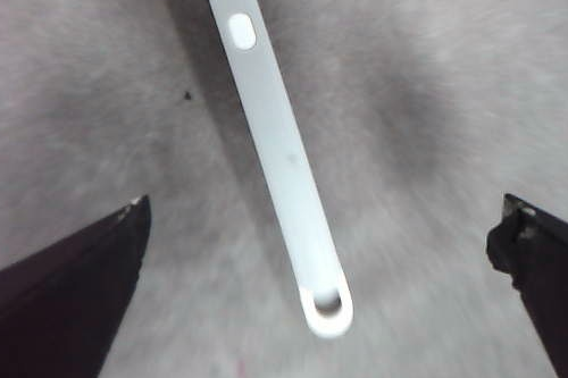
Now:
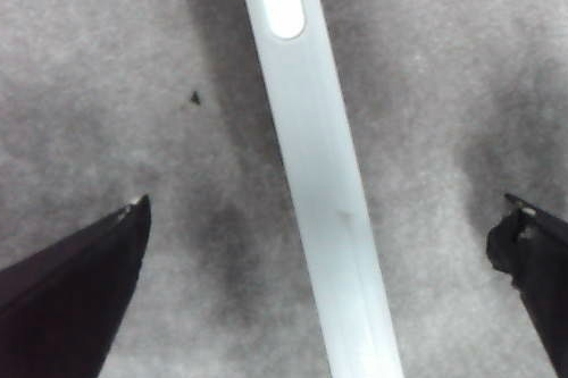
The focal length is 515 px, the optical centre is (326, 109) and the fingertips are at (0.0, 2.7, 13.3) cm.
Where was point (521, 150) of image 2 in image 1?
[405, 113]
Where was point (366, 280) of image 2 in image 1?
[308, 200]
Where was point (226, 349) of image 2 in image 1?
[220, 259]
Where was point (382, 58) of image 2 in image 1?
[309, 61]
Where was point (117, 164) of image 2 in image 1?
[138, 142]
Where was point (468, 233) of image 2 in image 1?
[375, 171]
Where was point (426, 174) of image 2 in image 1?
[345, 133]
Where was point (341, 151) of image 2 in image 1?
[286, 119]
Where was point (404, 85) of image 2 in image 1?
[326, 78]
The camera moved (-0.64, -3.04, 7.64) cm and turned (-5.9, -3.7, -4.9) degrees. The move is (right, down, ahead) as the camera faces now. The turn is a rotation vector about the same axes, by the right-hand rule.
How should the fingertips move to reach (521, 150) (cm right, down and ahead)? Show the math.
In image 1: (405, 113)
Lens distortion: small
With the camera's turn undone = (405, 113) rotated by (5.9, 3.7, 4.9) degrees = (441, 68)
Disparity in y = 68 - 150 = -82 px
Pixels from centre = 68 - 109 = -41 px
Depth = (focal length * move down - pixels from centre * move ahead) / disparity = (515 * (-3.04) - (-41) * 7.64) / (-82) = (-1565.6 - (-313.24)) / (-82) = -1252.36 / (-82) = 15.3 cm
Right of the camera = (x - centre x) * depth / focal length = (521 - 326) * 15.3 / 515 = 5.8 cm
Down from the camera = (y - centre y) * depth / focal length = (150 - 109) * 15.3 / 515 = 1.2 cm
From the fingertips = (right, down, depth) - fingertips = (5.8, 1.2, 15.3) - (0.0, 2.7, 13.3) = (5.8, -1.5, 2.0) cm
Between the fingers? no
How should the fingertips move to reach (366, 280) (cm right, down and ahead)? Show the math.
In image 1: (308, 200)
Lens distortion: small
With the camera's turn undone = (308, 200) rotated by (5.9, 3.7, 4.9) degrees = (336, 146)
Disparity in y = 146 - 280 = -134 px
Pixels from centre = 146 - 109 = 37 px
Depth = (focal length * move down - pixels from centre * move ahead) / disparity = (515 * (-3.04) - 37 * 7.64) / (-134) = (-1565.6 - 282.68) / (-134) = -1848.28 / (-134) = 13.8 cm
Right of the camera = (x - centre x) * depth / focal length = (366 - 326) * 13.8 / 515 = 1.1 cm
Down from the camera = (y - centre y) * depth / focal length = (280 - 109) * 13.8 / 515 = 4.6 cm
From the fingertips = (right, down, depth) - fingertips = (1.1, 4.6, 13.8) - (0.0, 2.7, 13.3) = (1.1, 1.9, 0.5) cm
Between the fingers? no
